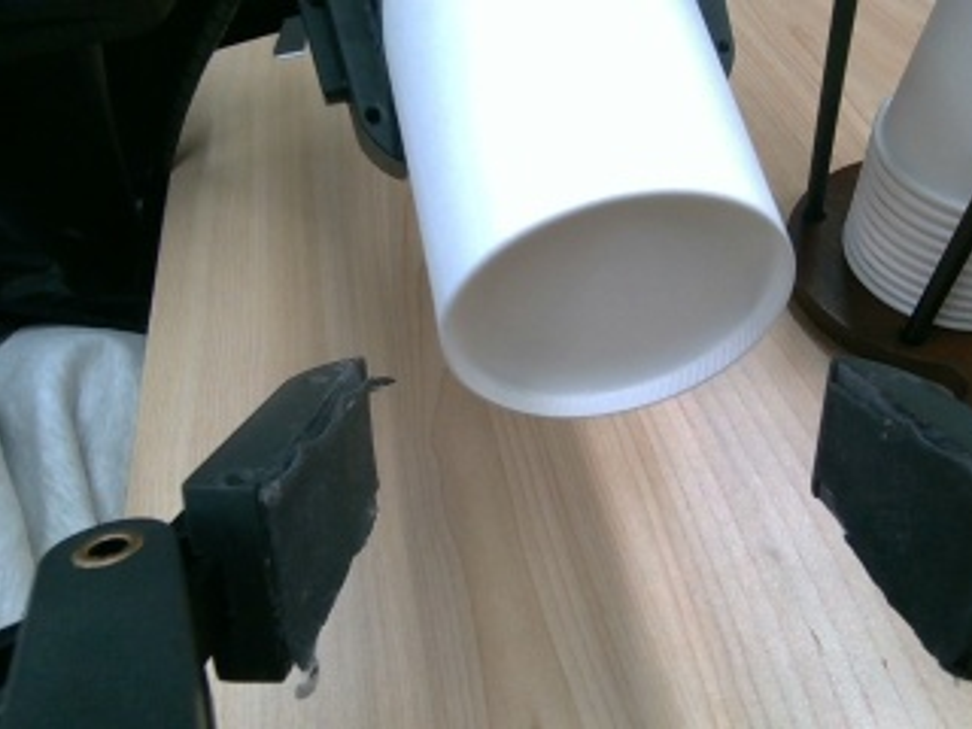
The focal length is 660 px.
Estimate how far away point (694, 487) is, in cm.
21.1
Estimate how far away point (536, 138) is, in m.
0.092
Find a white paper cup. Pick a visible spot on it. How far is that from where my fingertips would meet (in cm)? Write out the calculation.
Where the fingertips would meet: pixel (594, 402), depth ≈ 11.2 cm
White paper cup: pixel (609, 244), depth ≈ 9.6 cm
Forward = object depth - fingertip depth = 9.6 - 11.2 = -1.6 cm
Right of the fingertips ≈ 0.1 cm
Down from the fingertips ≈ -2.4 cm
Total distance = sqrt(forward^2 + right^2 + down^2) = sqrt((-1.6)^2 + 0.1^2 + (-2.4)^2) = 2.9 cm
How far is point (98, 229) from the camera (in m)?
0.321
